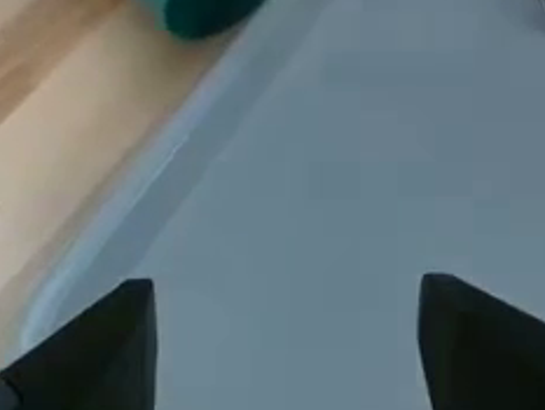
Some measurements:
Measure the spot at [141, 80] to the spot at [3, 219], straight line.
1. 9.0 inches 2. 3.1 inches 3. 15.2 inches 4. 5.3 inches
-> 2.
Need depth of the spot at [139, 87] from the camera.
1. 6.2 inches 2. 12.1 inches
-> 2.
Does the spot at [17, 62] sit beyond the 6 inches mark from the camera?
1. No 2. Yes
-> 2.
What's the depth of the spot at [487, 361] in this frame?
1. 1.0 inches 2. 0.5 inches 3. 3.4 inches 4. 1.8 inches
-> 3.
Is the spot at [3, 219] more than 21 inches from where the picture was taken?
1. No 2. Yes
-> 1.
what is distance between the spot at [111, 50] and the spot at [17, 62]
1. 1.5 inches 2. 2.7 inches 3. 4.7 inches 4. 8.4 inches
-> 1.
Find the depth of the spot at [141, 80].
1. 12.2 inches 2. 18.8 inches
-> 1.
